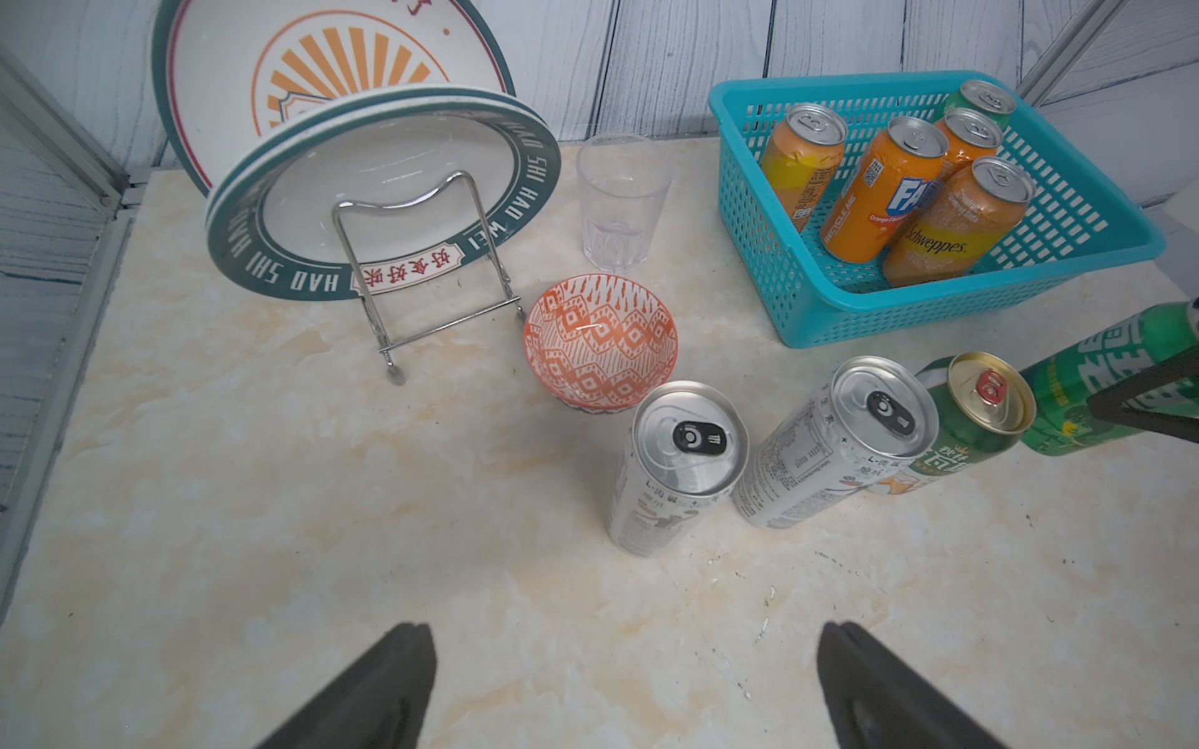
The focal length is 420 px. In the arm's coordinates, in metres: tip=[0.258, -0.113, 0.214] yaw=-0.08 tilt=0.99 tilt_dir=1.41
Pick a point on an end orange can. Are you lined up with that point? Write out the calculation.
End orange can: pixel (897, 173)
Going straight down, the gripper lands at: (578, 645)
Gap right in the picture ~ 0.255 m
Gap up in the picture ~ 0.327 m
Picture right, in the arm's axes = (cos(yaw), sin(yaw)) = (cos(-0.08), sin(-0.08)) = (0.997, -0.080)
Picture up, in the arm's axes = (-sin(yaw), cos(yaw)) = (0.080, 0.997)
Move = gap right * picture right + gap up * picture up = 0.255 * (0.997, -0.080) + 0.327 * (0.080, 0.997) = (0.280, 0.306) m
New position = tip + move = (0.258, -0.113) + (0.280, 0.306) = (0.538, 0.193) m
Length of the move = sqrt(0.280**2 + 0.306**2) = 0.415 m
Lined up (within 0.02 m)? 0.415 >= 0.02, so no
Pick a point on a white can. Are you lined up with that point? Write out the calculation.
White can: pixel (684, 459)
Going straight down, the gripper lands at: (578, 645)
Gap right in the picture ~ 0.039 m
Gap up in the picture ~ 0.065 m
Picture right, in the arm's axes = (cos(yaw), sin(yaw)) = (cos(-0.08), sin(-0.08)) = (0.997, -0.080)
Picture up, in the arm's axes = (-sin(yaw), cos(yaw)) = (0.080, 0.997)
Move = gap right * picture right + gap up * picture up = 0.039 * (0.997, -0.080) + 0.065 * (0.080, 0.997) = (0.044, 0.062) m
New position = tip + move = (0.258, -0.113) + (0.044, 0.062) = (0.302, -0.051) m
Length of the move = sqrt(0.044**2 + 0.062**2) = 0.076 m
Lined up (within 0.02 m)? 0.076 >= 0.02, so no
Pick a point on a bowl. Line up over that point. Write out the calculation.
Bowl: pixel (601, 336)
Going straight down, the gripper lands at: (578, 645)
Gap right in the picture ~ 0.012 m
Gap up in the picture ~ 0.216 m
Picture right, in the arm's axes = (cos(yaw), sin(yaw)) = (cos(-0.08), sin(-0.08)) = (0.997, -0.080)
Picture up, in the arm's axes = (-sin(yaw), cos(yaw)) = (0.080, 0.997)
Move = gap right * picture right + gap up * picture up = 0.012 * (0.997, -0.080) + 0.216 * (0.080, 0.997) = (0.029, 0.214) m
New position = tip + move = (0.258, -0.113) + (0.029, 0.214) = (0.287, 0.101) m
Length of the move = sqrt(0.029**2 + 0.214**2) = 0.216 m
Lined up already (within 0.02 m)? 0.216 >= 0.02, so no
